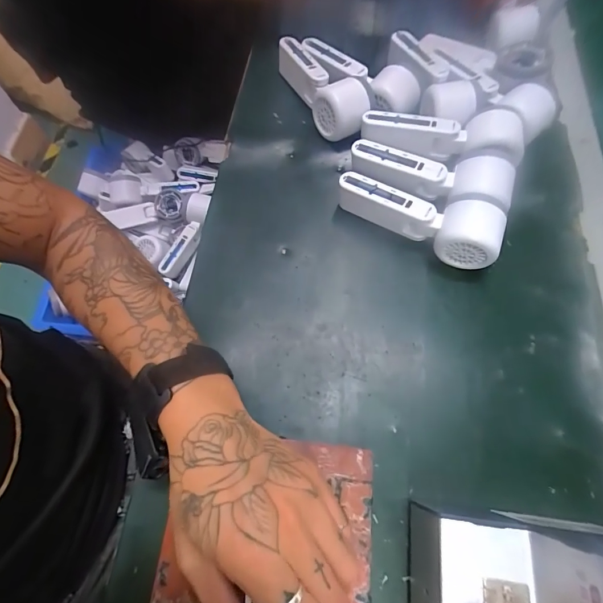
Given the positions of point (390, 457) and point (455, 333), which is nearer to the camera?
point (390, 457)

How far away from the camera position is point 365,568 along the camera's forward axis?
0.840 feet

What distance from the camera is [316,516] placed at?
217 mm

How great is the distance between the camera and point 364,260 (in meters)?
0.39

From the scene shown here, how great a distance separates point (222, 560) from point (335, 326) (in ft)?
0.71

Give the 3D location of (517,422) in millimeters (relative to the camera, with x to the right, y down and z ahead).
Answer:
(188, 106, 329)

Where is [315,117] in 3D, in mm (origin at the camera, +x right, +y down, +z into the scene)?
(15, -210, 421)

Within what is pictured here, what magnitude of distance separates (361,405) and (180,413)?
0.535 ft

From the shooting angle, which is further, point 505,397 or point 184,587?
point 505,397

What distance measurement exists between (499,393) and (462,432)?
5.0 cm

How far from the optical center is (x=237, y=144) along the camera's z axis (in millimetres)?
452

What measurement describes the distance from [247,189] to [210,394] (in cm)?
24.9

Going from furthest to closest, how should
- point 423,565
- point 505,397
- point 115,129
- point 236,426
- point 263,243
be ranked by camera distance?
1. point 115,129
2. point 263,243
3. point 505,397
4. point 423,565
5. point 236,426

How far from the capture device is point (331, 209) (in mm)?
409

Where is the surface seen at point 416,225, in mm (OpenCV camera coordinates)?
(112, -75, 364)

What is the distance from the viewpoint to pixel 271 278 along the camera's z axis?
0.38 meters

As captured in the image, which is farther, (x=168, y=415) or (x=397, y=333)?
(x=397, y=333)

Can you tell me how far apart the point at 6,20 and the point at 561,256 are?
92.6cm

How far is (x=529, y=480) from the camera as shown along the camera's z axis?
0.31 meters

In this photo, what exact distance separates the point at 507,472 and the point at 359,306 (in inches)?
7.40

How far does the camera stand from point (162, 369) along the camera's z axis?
262 mm

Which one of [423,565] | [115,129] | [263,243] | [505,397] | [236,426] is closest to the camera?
[236,426]

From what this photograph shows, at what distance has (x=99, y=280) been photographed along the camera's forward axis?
0.977ft
